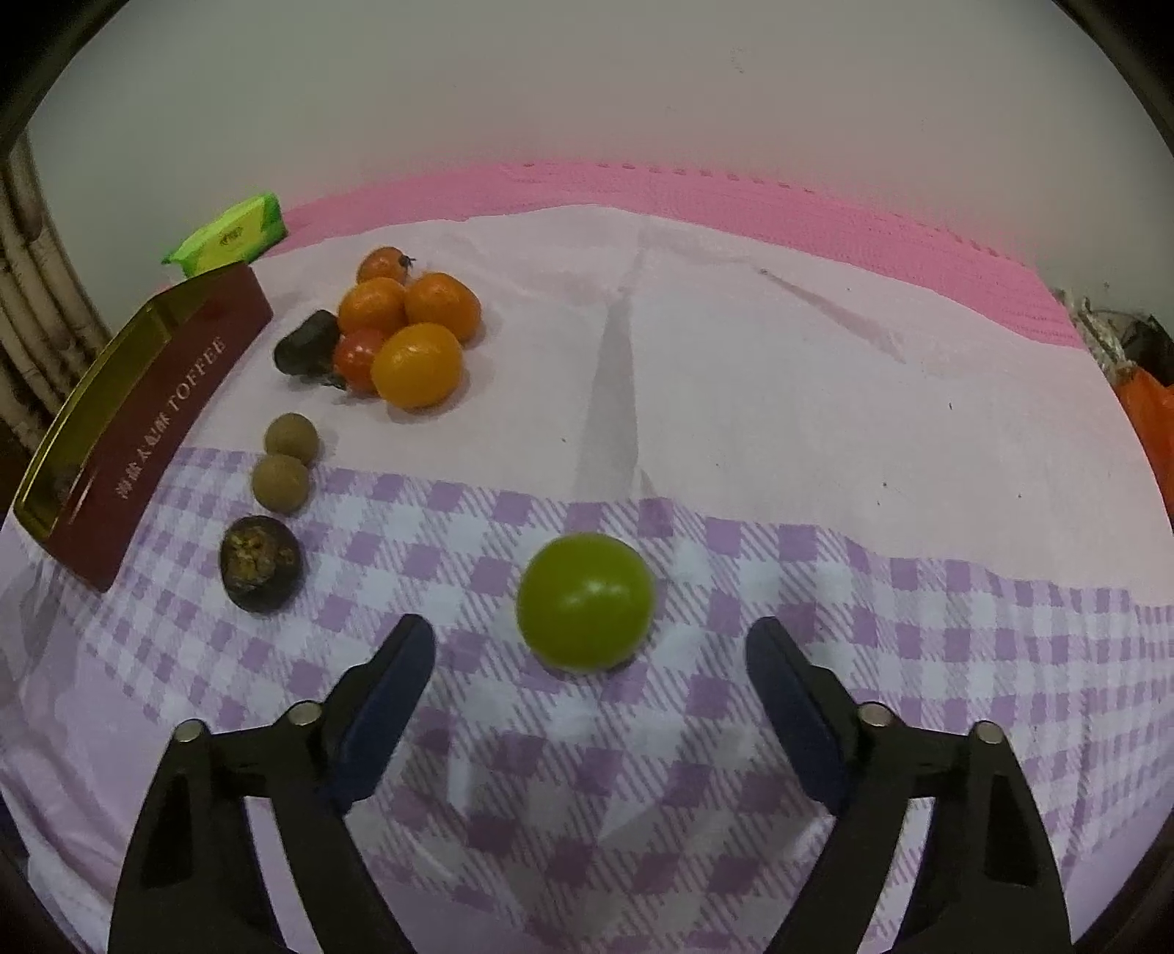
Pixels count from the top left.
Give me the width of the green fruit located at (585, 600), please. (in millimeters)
35

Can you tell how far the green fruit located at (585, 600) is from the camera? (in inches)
4.2

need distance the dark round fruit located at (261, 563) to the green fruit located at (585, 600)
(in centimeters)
11.5

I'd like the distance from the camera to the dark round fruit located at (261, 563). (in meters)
0.128

